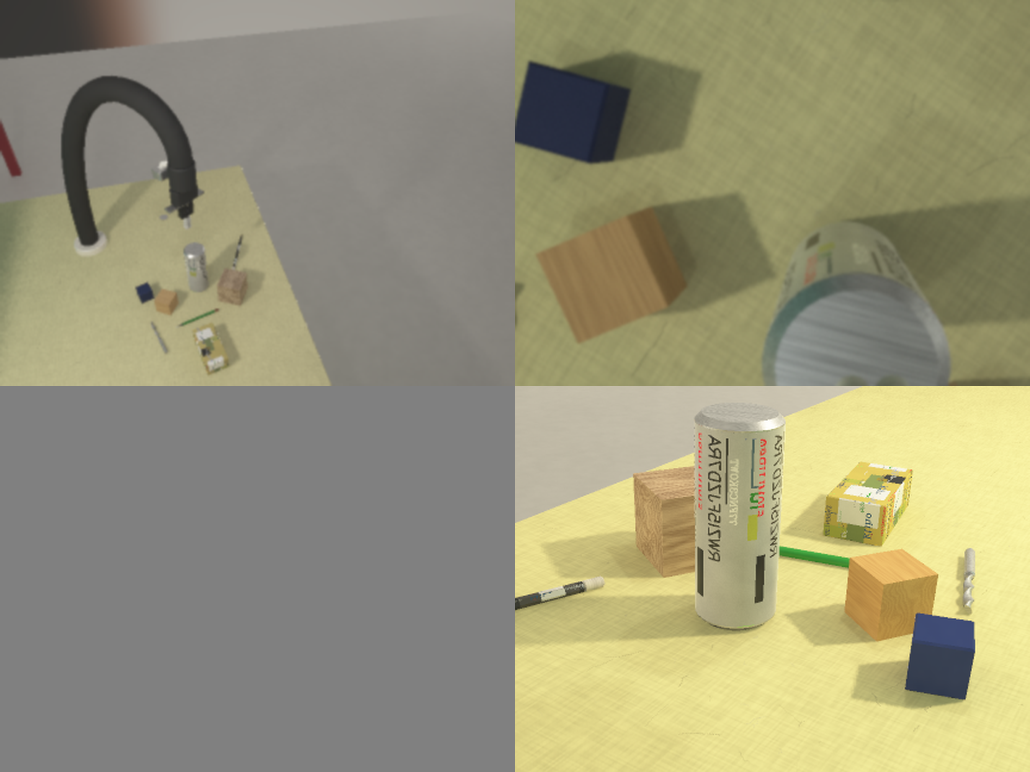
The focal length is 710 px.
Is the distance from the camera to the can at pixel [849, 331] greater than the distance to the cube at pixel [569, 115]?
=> no
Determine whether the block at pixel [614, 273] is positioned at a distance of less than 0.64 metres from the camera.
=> yes
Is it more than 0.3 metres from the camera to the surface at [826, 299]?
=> no
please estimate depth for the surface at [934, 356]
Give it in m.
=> about 0.189 metres
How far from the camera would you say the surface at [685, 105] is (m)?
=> about 0.325 metres
